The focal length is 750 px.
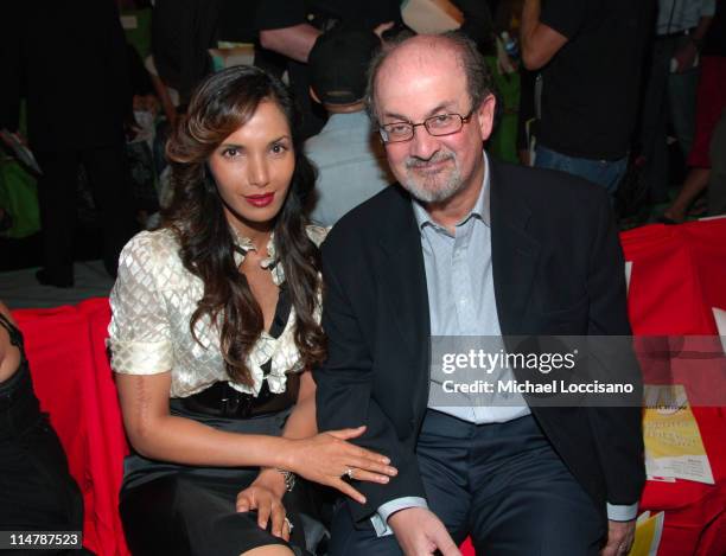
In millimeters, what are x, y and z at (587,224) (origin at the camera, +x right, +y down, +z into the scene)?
(525, -125, 1759)

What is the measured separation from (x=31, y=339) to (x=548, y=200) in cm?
137

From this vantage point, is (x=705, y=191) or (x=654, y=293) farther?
(x=705, y=191)

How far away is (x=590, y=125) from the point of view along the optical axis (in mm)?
2988

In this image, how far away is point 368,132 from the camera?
242cm

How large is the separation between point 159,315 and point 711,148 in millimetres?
3463

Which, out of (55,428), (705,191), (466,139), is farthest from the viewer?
(705,191)

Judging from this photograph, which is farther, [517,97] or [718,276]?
[517,97]

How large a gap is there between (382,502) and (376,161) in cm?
112

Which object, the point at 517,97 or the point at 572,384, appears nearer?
the point at 572,384

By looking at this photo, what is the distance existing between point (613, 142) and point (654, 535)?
5.21 feet

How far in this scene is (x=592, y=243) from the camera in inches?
69.1

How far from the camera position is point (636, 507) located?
1.84 metres

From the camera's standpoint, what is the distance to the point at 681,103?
17.4 feet

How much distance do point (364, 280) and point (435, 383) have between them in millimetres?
313

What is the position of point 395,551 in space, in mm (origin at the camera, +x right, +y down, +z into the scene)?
(75, 631, 1732)

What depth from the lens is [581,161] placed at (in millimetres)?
3061

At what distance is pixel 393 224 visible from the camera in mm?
1835

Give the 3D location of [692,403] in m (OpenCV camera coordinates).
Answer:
(1.00, 0.38, 2.28)

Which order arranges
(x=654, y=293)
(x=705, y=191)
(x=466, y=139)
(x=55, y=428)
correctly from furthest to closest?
(x=705, y=191) > (x=654, y=293) > (x=55, y=428) > (x=466, y=139)

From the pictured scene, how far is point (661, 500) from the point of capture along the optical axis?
2.02 m

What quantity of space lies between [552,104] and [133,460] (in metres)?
2.13

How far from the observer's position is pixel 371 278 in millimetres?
1813
